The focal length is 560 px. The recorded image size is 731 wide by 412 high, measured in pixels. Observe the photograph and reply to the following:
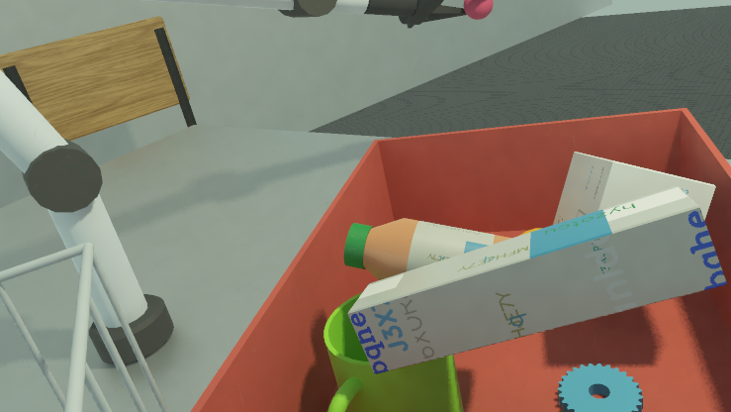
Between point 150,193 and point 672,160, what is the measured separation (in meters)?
0.786

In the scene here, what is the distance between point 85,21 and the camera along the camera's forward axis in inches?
96.35

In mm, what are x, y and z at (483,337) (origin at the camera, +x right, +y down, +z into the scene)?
(62, 69, 296)

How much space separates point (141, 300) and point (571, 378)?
1.279 feet

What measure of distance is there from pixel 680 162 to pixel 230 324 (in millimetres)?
459

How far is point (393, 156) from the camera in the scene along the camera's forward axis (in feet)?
1.963

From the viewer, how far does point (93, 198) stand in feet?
1.576

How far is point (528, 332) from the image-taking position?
288 mm

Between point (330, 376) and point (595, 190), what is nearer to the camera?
point (595, 190)

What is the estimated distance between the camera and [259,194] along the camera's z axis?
85.5cm

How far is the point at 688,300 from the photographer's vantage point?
44.9cm

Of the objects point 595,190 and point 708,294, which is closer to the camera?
point 595,190

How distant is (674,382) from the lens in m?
0.381

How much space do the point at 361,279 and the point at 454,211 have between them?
149 mm

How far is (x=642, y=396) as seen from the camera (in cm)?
36.5

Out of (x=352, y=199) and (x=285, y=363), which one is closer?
(x=285, y=363)

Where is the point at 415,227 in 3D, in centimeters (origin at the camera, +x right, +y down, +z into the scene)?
(3.3, 1.4, 36.5)
